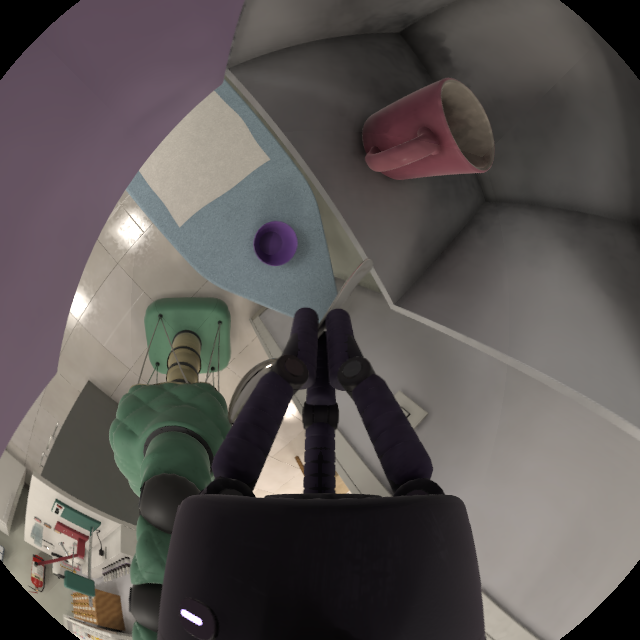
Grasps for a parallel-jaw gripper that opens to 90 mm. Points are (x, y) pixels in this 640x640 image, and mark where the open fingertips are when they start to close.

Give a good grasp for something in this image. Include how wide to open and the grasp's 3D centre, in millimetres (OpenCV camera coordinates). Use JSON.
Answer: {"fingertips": [[418, 81], [439, 180]], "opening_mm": 90, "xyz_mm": [85, -148, 130]}

